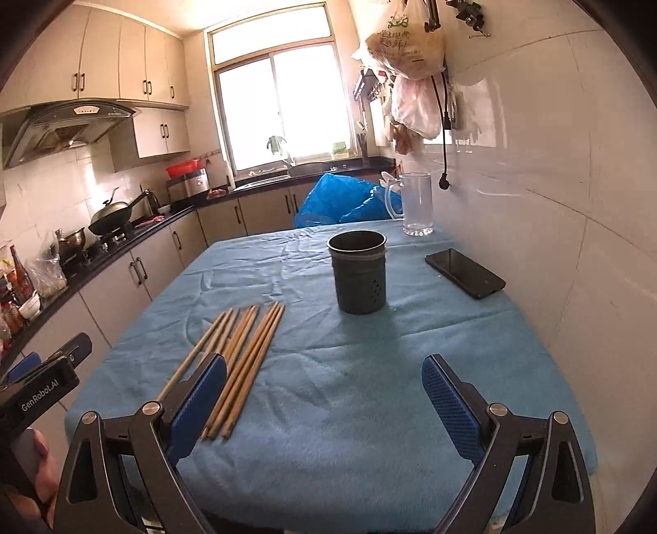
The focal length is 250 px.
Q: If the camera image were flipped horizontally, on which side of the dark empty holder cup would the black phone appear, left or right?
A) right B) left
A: B) left
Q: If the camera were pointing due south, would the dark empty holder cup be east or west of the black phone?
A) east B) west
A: A) east
